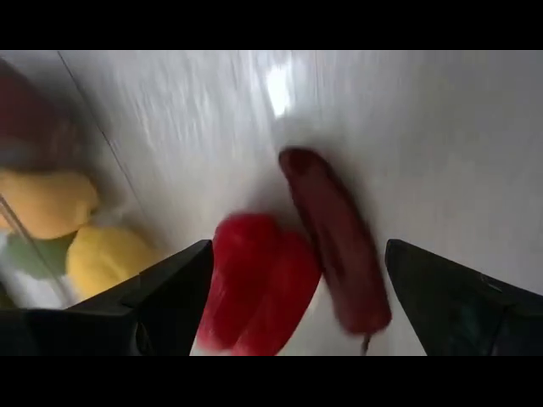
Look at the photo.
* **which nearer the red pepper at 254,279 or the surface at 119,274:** the red pepper at 254,279
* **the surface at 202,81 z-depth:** 0.173 m
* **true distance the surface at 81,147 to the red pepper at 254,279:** 0.166 m
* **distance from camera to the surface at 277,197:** 0.189 m
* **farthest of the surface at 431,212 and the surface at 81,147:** the surface at 81,147
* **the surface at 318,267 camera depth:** 0.154 m
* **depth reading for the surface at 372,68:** 0.149 m
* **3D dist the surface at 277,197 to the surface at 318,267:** 0.057 m
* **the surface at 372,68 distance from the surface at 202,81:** 0.102 m
